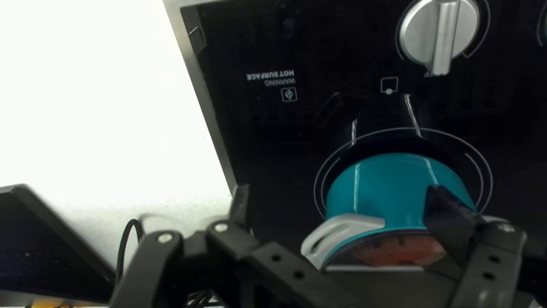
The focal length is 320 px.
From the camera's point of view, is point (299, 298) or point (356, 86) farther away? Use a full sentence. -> Looking at point (356, 86) and point (299, 298), the one further back is point (356, 86).
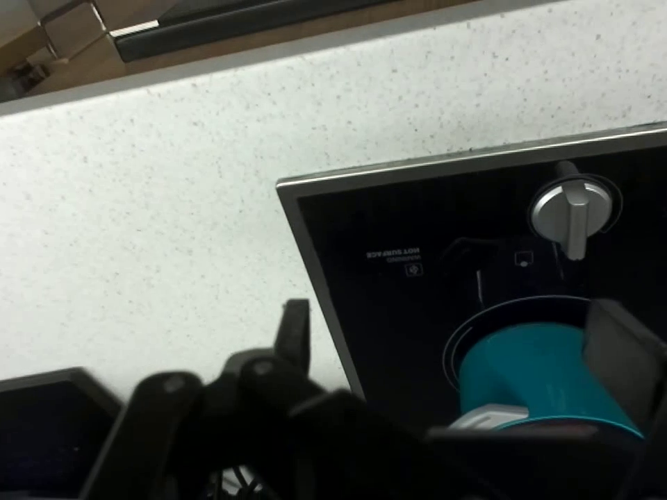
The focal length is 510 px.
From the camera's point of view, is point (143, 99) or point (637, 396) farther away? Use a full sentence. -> Looking at point (637, 396) and point (143, 99), the one further back is point (143, 99).
